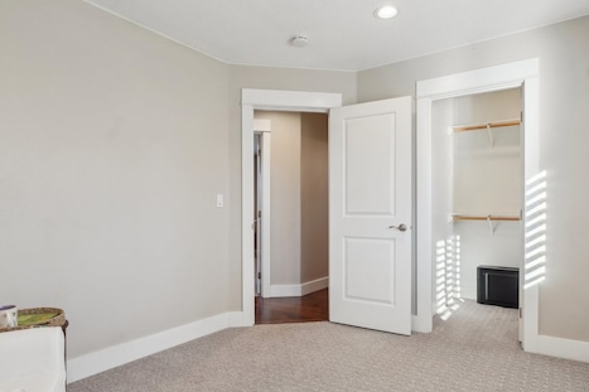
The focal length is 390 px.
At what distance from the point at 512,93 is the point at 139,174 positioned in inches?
162

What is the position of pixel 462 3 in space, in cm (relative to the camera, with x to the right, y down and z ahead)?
(112, -129, 267)

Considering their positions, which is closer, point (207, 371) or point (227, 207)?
point (207, 371)

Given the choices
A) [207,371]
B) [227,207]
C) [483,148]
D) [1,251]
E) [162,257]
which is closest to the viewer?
[1,251]

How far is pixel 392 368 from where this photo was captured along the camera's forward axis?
8.63ft

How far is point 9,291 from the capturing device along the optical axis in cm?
217

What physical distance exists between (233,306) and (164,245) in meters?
1.00

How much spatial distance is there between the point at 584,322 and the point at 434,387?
1336 mm

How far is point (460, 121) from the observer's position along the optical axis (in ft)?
15.6

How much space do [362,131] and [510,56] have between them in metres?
1.30

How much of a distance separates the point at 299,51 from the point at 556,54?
1.98 meters

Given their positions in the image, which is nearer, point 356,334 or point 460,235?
point 356,334

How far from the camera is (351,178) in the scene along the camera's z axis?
3725mm

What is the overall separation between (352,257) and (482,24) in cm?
218

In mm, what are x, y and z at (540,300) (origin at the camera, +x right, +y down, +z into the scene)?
(1879, 804, 2933)

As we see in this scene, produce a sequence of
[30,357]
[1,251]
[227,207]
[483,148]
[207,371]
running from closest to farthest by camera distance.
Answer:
[30,357] → [1,251] → [207,371] → [227,207] → [483,148]

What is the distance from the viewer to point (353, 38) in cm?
322

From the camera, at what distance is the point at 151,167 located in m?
3.01

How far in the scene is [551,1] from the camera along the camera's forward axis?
8.73 feet

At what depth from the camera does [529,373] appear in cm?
254

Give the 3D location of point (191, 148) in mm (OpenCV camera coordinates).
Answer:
(-891, -407, 3357)

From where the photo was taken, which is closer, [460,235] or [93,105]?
[93,105]

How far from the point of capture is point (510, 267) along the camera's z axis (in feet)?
14.6
